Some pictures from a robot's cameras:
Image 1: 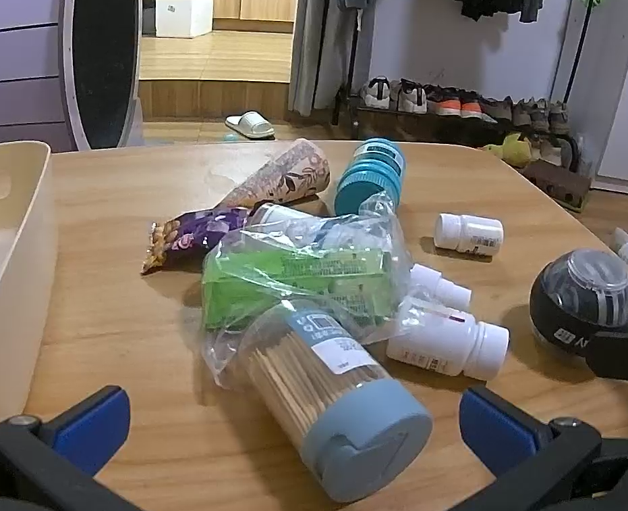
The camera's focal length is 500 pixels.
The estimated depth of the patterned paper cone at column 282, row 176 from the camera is 36.4 centimetres.
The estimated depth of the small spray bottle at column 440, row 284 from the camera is 26.9 centimetres.
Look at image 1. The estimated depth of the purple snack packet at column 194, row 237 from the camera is 30.2 centimetres.
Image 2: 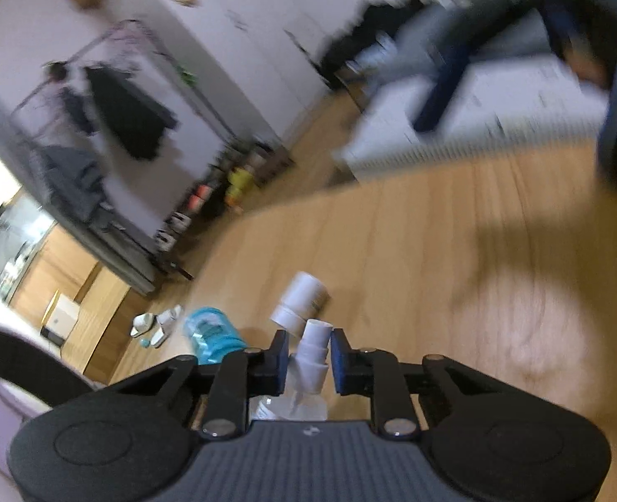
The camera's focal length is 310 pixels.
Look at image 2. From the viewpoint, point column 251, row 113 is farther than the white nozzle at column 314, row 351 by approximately 165.8 centimetres.
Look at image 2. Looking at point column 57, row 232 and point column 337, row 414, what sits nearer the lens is point column 337, row 414.
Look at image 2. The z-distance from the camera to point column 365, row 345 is 19.2 centimetres.
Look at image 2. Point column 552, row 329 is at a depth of 12.4 centimetres.
